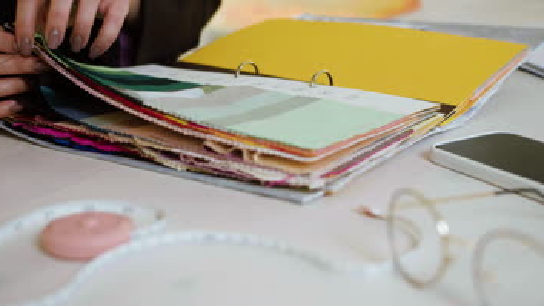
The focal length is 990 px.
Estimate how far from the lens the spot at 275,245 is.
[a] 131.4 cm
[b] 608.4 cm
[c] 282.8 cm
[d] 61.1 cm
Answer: d
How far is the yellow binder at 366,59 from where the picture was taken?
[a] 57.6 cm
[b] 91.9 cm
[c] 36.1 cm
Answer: b
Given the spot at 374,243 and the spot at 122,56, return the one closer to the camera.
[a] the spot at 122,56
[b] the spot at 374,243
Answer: b
